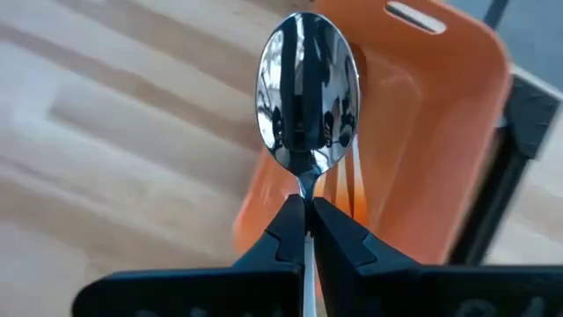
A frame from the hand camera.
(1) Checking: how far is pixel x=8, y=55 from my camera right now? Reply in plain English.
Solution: Roughly 0.223 m from the viewpoint.
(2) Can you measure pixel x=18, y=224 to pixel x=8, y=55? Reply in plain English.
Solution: Approximately 0.136 m.
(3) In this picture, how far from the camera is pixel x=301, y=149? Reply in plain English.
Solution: It's roughly 0.098 m from the lens.
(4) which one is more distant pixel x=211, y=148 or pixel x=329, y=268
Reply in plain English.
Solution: Pixel x=211, y=148, I'd say.
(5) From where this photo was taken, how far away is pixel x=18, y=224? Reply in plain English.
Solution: Looks like 0.233 m.
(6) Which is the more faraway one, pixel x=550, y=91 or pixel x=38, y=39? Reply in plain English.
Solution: It would be pixel x=550, y=91.
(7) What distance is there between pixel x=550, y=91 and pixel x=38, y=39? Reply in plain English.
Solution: 0.473 m
